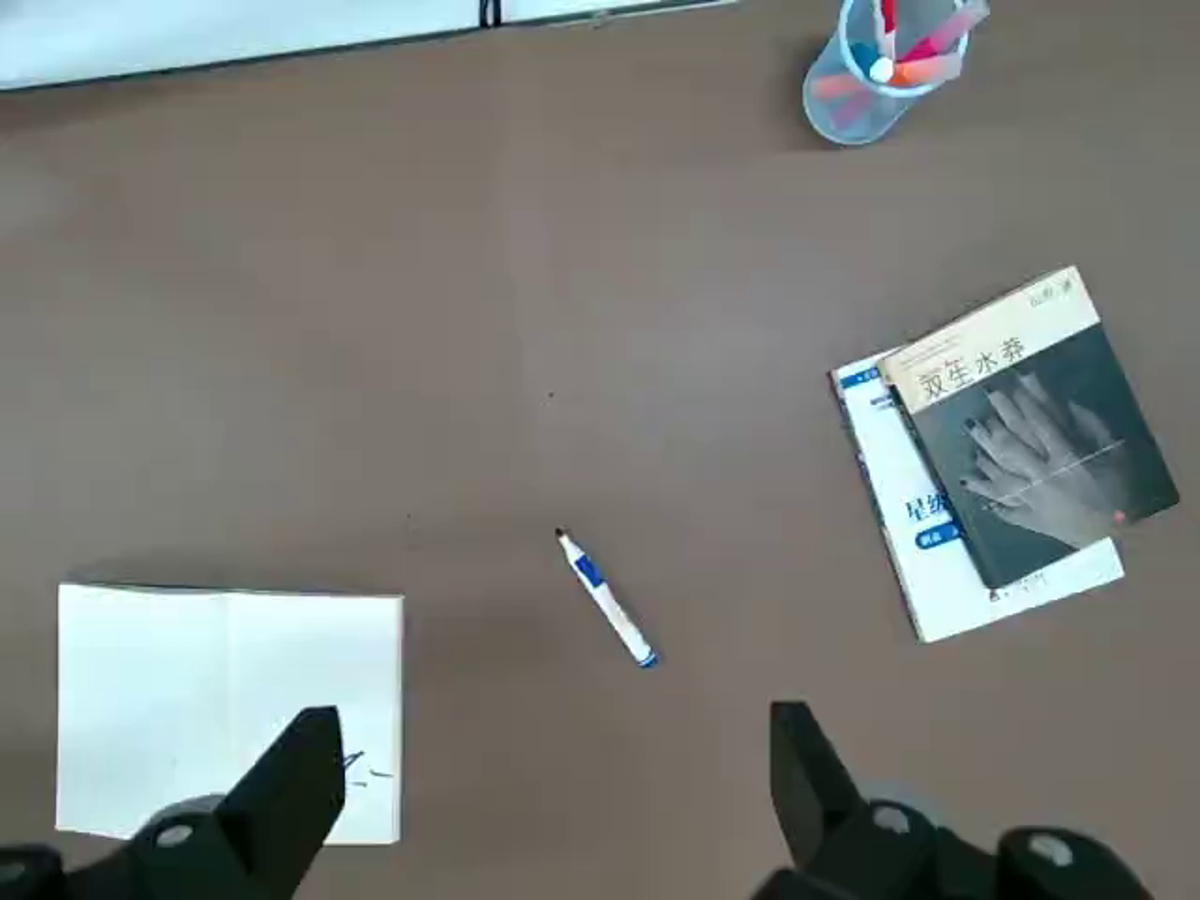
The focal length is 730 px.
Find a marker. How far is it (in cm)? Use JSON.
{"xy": [604, 600], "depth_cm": 59.8}
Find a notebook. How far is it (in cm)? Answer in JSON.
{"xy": [231, 709], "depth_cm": 60.0}
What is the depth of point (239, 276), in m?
0.602
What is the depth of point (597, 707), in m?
0.610
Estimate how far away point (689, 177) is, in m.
0.597
